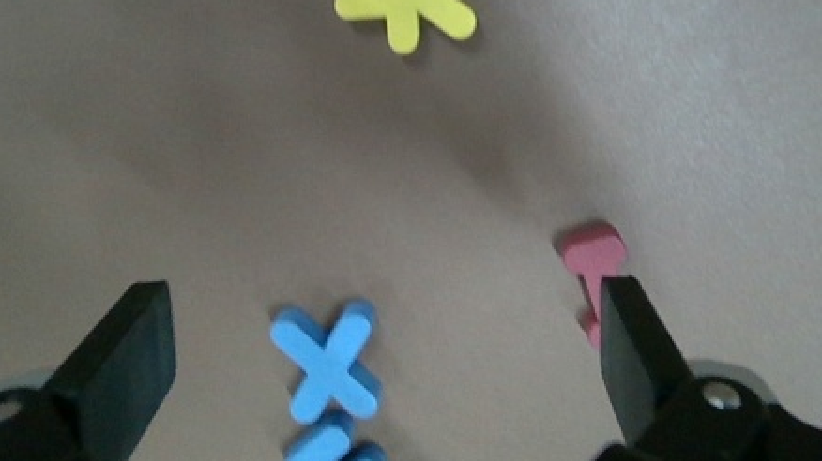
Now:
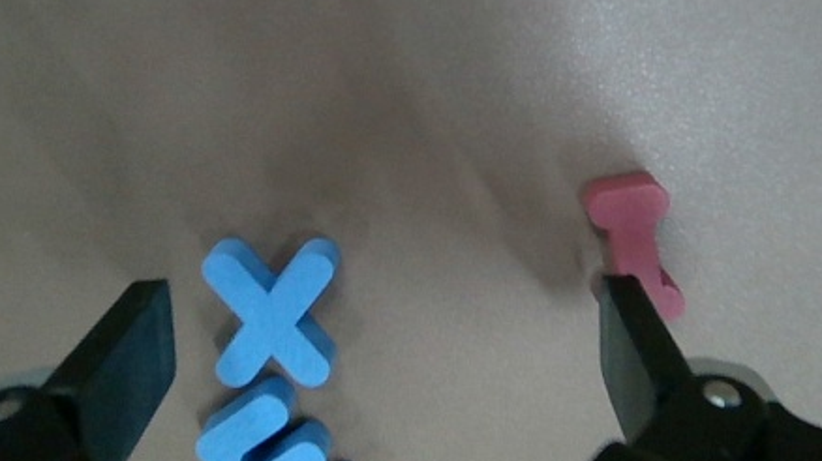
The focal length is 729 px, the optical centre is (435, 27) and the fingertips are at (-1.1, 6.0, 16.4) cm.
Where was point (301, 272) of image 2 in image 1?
[346, 329]
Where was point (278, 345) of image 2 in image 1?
[335, 388]
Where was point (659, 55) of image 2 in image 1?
[608, 134]
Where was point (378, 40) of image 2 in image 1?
[382, 145]
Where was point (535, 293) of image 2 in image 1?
[534, 329]
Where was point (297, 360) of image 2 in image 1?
[351, 398]
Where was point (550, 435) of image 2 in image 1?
[561, 442]
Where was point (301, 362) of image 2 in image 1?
[354, 399]
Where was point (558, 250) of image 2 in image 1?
[546, 294]
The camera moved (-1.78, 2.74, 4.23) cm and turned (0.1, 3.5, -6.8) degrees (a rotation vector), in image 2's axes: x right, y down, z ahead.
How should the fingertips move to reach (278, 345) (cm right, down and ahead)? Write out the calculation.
Match in image 1: (335, 388)
Lens distortion: small
With the camera's turn undone = (335, 388) rotated by (-0.1, -3.5, 6.8) degrees = (246, 377)
Shift in x = 246 − 278 = -32 px
Pixels from centre = 246 − 435 = -189 px
Depth = (focal length × move right − pixels from centre × move ahead) / shift = (729 × (-1.78) − (-189) × 4.23) / (-32) = (-1297.62 − (-799.47)) / (-32) = -498.15 / (-32) = 15.6 cm
Right of the camera = (x − centre x) × depth / focal length = (278 − 435) × 15.6 / 729 = -3.4 cm
Down from the camera = (y − centre y) × depth / focal length = (345 − 27) × 15.6 / 729 = 6.8 cm
Offset = (right, down, depth) − fingertips = (-3.4, 6.8, 15.6) − (-1.1, 6.0, 16.4) = (-2.3, 0.8, -0.8) cm
Between the fingers? maybe
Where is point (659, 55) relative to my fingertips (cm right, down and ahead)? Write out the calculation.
Match in image 1: (608, 134)
Lens distortion: small
With the camera's turn undone = (608, 134) rotated by (-0.1, -3.5, 6.8) degrees = (548, 151)
Shift in x = 548 − 659 = -111 px
Pixels from centre = 548 − 435 = 113 px
Depth = (focal length × move right − pixels from centre × move ahead) / shift = (729 × (-1.78) − 113 × 4.23) / (-111) = (-1297.62 − 477.99) / (-111) = -1775.61 / (-111) = 16.0 cm
Right of the camera = (x − centre x) × depth / focal length = (659 − 435) × 16.0 / 729 = 4.9 cm
Down from the camera = (y − centre y) × depth / focal length = (55 − 27) × 16.0 / 729 = 0.6 cm
Offset = (right, down, depth) − fingertips = (4.9, 0.6, 16.0) − (-1.1, 6.0, 16.4) = (6.0, -5.4, -0.4) cm
Between the fingers? no
